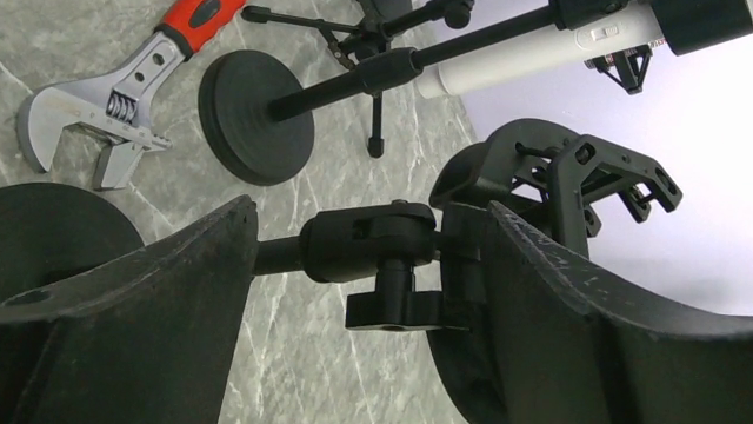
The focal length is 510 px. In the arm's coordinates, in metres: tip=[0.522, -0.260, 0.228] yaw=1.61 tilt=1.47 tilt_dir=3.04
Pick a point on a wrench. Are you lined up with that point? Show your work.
Wrench: pixel (100, 104)
Spot straight below the gripper: (367, 207)
Offset right in the image ≈ -0.013 m
Offset up in the image ≈ 0.106 m
Image right, in the arm's axes = (cos(yaw), sin(yaw)) = (cos(1.61), sin(1.61)) = (-0.039, 0.999)
Image up, in the arm's axes = (-sin(yaw), cos(yaw)) = (-0.999, -0.039)
Move = offset right × image right + offset up × image up = -0.013 × (-0.039, 0.999) + 0.106 × (-0.999, -0.039) = (-0.105, -0.017) m
New position = tip + move = (0.522, -0.260) + (-0.105, -0.017) = (0.417, -0.277) m
Distance to move = √((-0.105)² + (-0.017)²) = 0.106 m
Lined up (within 0.02 m)? 0.106 ≥ 0.02, so no
